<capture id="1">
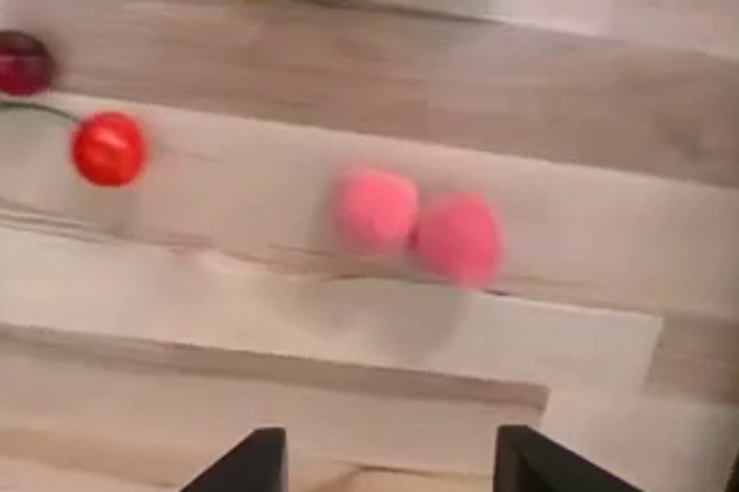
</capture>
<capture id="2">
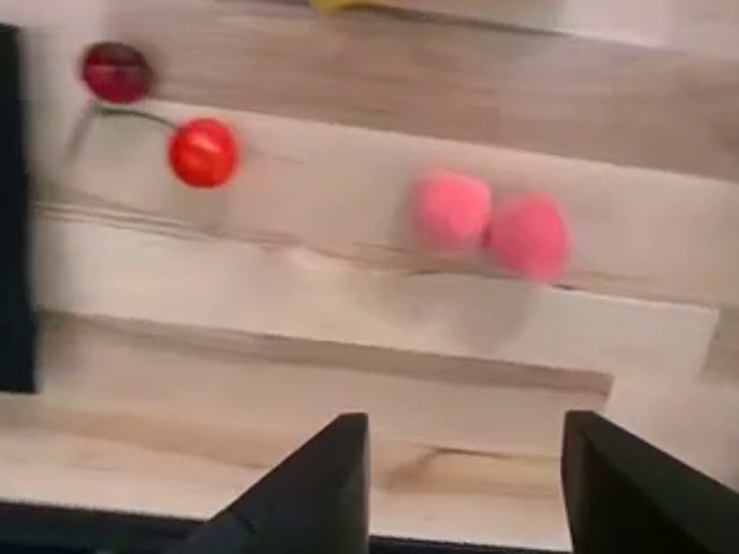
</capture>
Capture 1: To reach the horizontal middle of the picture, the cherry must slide right.
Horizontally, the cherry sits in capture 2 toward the left.
